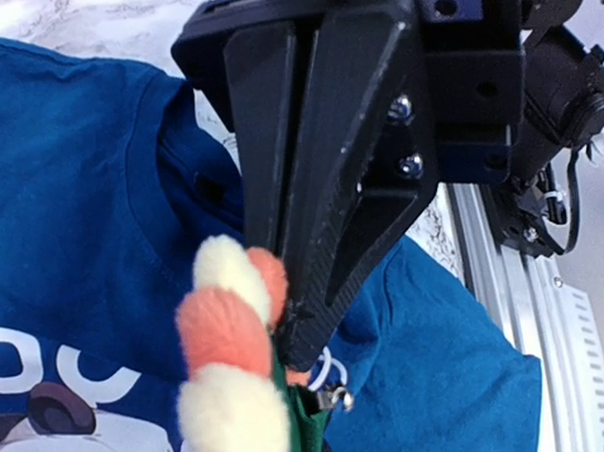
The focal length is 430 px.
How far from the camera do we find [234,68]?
0.100 m

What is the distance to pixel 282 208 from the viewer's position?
0.088 metres

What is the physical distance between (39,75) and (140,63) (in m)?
0.060

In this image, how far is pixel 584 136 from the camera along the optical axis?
0.940ft

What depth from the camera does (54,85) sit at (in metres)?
0.207

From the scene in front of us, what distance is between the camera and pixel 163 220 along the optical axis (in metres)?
0.183

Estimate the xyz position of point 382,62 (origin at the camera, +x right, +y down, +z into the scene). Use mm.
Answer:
(17, -34, 84)

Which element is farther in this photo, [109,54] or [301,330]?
[109,54]

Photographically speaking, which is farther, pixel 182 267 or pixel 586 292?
pixel 586 292

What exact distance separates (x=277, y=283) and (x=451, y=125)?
7.8 centimetres

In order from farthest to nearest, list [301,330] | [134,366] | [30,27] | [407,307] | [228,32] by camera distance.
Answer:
[30,27]
[407,307]
[134,366]
[228,32]
[301,330]

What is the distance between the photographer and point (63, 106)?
200 mm

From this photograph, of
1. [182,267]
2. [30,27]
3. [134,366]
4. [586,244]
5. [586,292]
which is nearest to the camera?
[134,366]

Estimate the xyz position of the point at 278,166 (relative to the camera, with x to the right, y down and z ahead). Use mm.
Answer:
(-5, -12, 89)

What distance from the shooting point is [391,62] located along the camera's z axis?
8.6cm

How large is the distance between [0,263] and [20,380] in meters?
0.056

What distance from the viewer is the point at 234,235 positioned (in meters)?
0.197

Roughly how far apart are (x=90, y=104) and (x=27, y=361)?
0.477ft

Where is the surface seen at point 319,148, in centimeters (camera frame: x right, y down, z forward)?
(0.3, -1.6, 8.6)

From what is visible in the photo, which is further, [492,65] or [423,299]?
[423,299]

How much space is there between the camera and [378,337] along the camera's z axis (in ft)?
0.629

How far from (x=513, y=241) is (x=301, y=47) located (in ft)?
0.889

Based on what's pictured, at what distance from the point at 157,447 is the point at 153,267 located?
7.6cm
